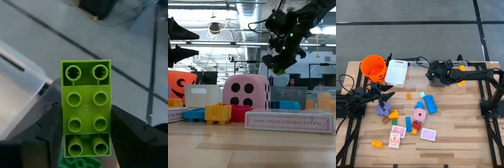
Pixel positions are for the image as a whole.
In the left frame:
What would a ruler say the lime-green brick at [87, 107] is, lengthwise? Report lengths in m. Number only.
0.062
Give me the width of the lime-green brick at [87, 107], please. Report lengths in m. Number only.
0.031
